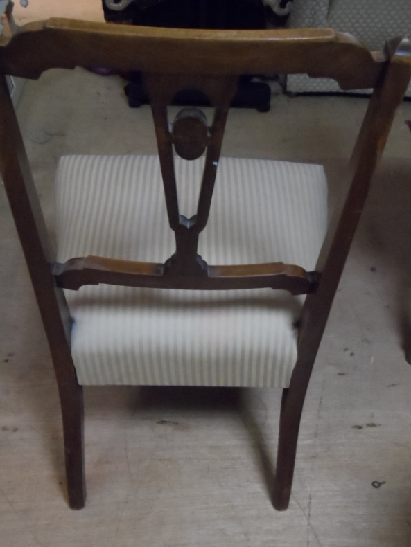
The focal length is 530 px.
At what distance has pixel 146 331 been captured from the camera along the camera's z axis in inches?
29.7

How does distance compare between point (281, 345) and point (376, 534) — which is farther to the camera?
point (376, 534)

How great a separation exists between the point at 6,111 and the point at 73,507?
2.58 ft

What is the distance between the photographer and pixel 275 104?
2117 mm

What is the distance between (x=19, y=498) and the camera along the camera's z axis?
1.04m

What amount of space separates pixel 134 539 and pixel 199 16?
1.69 meters

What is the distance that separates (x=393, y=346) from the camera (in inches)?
51.8

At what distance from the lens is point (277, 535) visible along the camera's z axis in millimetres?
1000

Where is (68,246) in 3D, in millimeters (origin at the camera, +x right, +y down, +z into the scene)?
(-214, -42, 836)

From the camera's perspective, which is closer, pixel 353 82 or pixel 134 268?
pixel 353 82

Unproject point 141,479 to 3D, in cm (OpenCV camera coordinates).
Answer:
(-13, 42, 107)

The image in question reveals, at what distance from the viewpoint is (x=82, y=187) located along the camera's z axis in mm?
901

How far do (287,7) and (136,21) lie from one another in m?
0.50

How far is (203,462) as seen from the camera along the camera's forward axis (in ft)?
3.59

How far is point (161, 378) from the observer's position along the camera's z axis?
0.82m

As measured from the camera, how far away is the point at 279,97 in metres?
2.16

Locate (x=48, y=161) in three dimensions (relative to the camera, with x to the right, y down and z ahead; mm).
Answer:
(-528, -377, 1804)

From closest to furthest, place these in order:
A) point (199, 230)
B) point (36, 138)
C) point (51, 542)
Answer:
point (199, 230)
point (51, 542)
point (36, 138)

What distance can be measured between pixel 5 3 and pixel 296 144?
114cm

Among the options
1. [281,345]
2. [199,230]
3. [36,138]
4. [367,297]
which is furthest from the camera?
[36,138]

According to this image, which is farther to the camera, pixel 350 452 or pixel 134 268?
pixel 350 452

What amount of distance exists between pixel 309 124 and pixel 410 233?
2.13 ft

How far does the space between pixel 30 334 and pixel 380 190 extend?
1180mm
